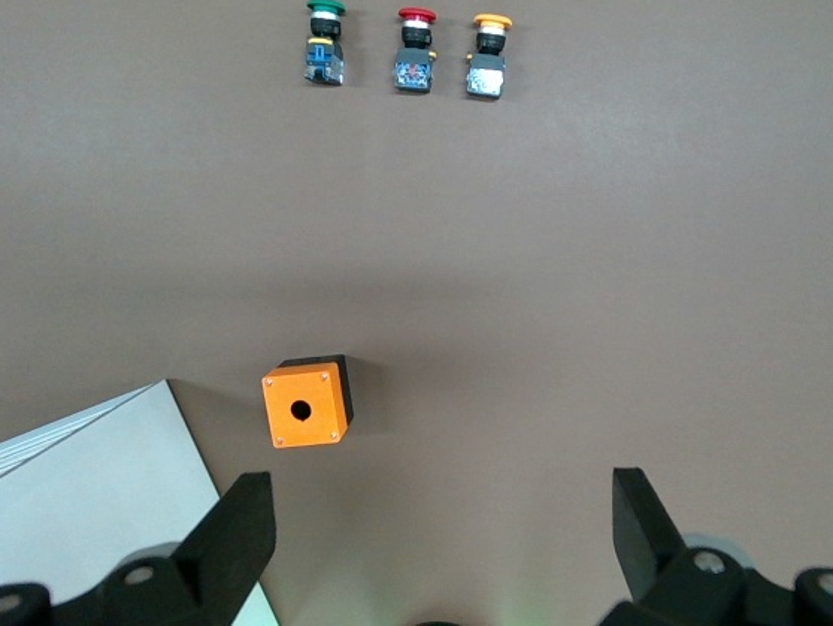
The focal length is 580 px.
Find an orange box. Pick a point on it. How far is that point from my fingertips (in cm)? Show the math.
Where the fingertips would meet: at (443, 480), depth ≈ 16.4 cm
Orange box: at (306, 390), depth ≈ 59.3 cm
Forward = object depth − fingertip depth = 59.3 − 16.4 = 42.9 cm
Right of the fingertips ≈ -16.9 cm
Down from the fingertips ≈ 6.5 cm
Total distance = √(forward² + right² + down²) = √(42.9² + (-16.9)² + 6.5²) = 46.6 cm
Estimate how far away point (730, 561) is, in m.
0.104
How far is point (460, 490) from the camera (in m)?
0.673
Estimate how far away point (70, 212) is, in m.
0.637
